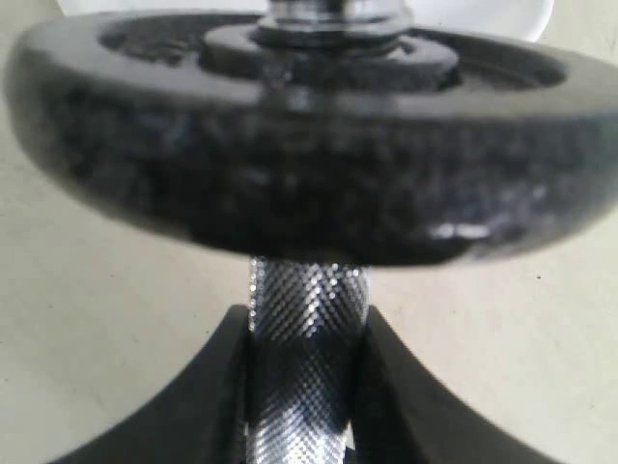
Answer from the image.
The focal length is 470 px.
Q1. Which is farther away in this picture, the spot at pixel [247, 293] or the spot at pixel [503, 321]?
A1. The spot at pixel [503, 321]

Q2. Distance from camera: which is greater, the spot at pixel [35, 276] or the spot at pixel [588, 52]?
A2. The spot at pixel [588, 52]

Q3. between the spot at pixel [476, 292] and the spot at pixel [288, 292] which is further from camera
A3. The spot at pixel [476, 292]

Q4. distance from the spot at pixel [588, 52] to the spot at pixel [35, 276] in centimeters?
A4. About 27.3 cm

Q5. Is the gap between the camera and the spot at pixel [475, 271] smaller than 40 cm? (yes/no)
A5. Yes

Q6. Between the spot at pixel [476, 292] and the spot at pixel [288, 292], how far is it in centimeters?
A6. About 17.3 cm

Q7. What's the distance between the spot at pixel [247, 293] and the spot at pixel [503, 321] in centimeters?
A7. About 13.0 cm

